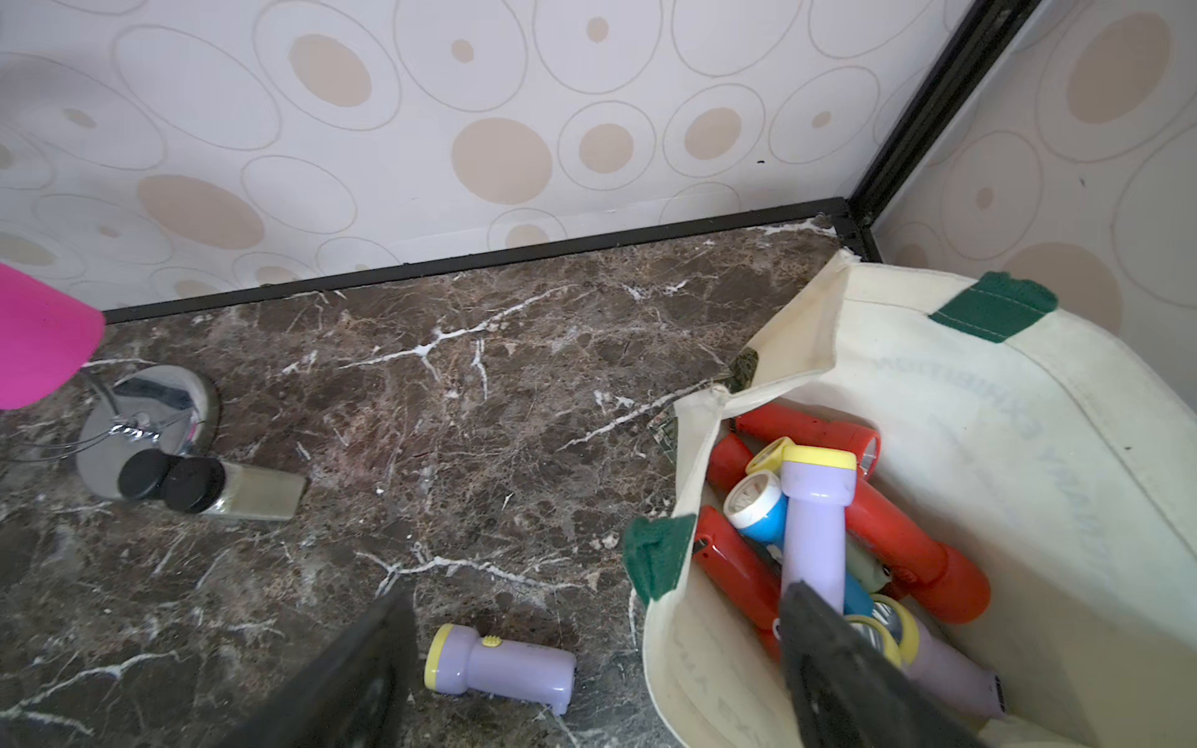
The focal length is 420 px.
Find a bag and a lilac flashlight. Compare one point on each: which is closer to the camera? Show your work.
Bag: at (1037, 460), depth ≈ 23.7 cm
Lilac flashlight: at (484, 663), depth ≈ 34.4 cm
Compare the depths: 23.7 < 34.4
Closer: bag
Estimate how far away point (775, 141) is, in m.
0.452
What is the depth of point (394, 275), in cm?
54.3
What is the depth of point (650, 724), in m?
0.350
